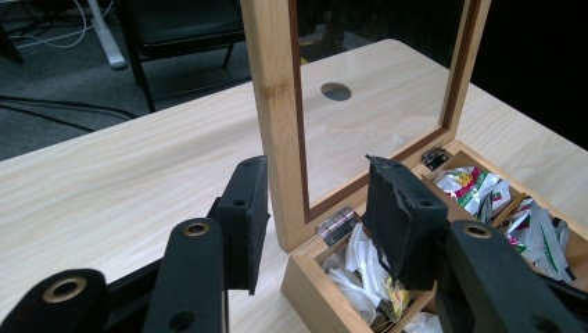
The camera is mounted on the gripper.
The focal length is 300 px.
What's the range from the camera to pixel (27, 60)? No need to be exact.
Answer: 142 cm
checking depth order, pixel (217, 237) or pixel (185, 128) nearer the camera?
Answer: pixel (217, 237)
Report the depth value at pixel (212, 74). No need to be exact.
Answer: 151 cm
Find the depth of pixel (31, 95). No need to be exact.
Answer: 128 cm
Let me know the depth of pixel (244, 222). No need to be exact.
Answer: 8 cm
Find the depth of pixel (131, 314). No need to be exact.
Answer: 6 cm
